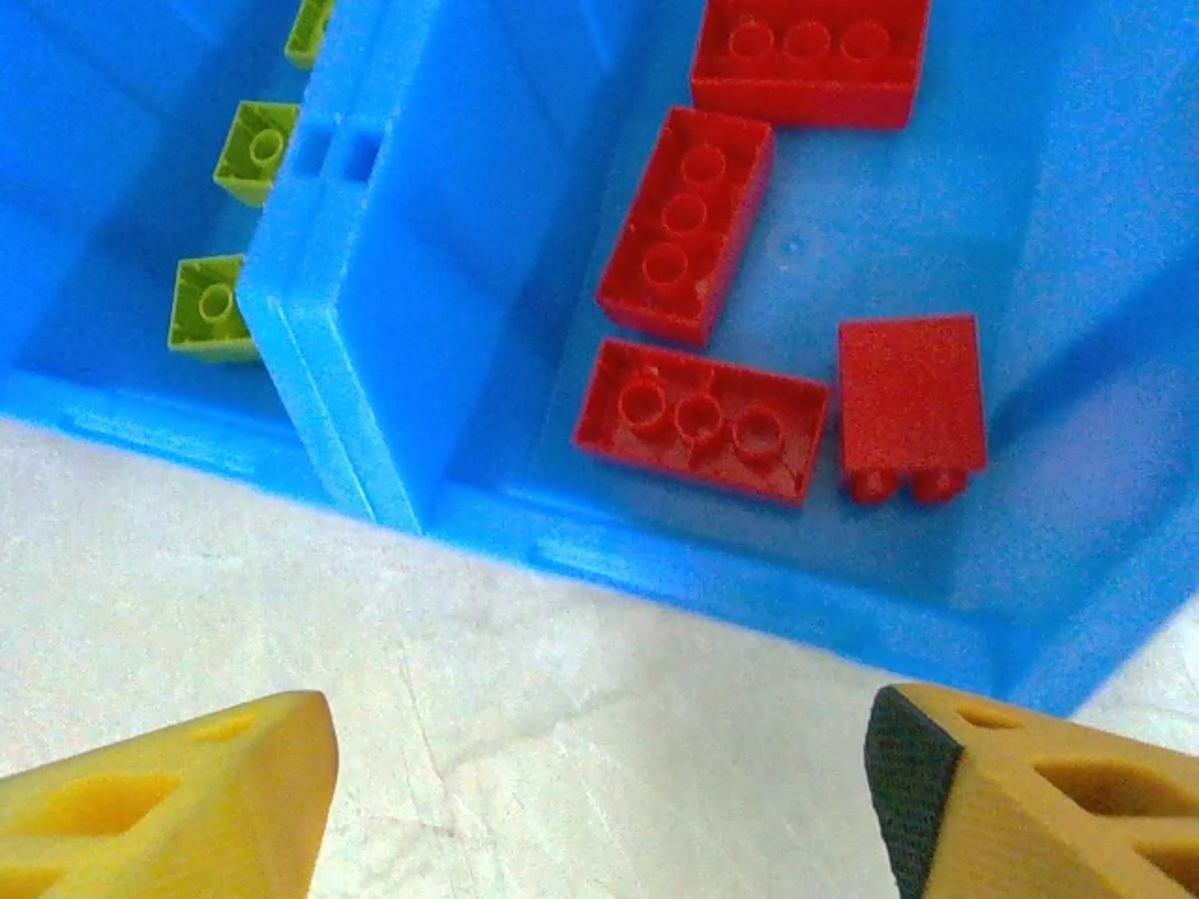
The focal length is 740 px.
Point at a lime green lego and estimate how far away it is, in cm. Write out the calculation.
Pixel: (255, 145)
Edges: (236, 198), (271, 103)
Size in pixels = √((271 − 236)² + (198 − 103)²) = 101 px
Real size ≈ 3.5 cm
Depth = focal length × real size ÷ size in pixels = 740 × 3.5 ÷ 101 = 25.6 cm
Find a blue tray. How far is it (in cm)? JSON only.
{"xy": [431, 244], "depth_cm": 15.5}
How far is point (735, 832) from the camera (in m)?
0.199
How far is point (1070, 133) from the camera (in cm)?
20.9
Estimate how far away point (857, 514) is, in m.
0.202
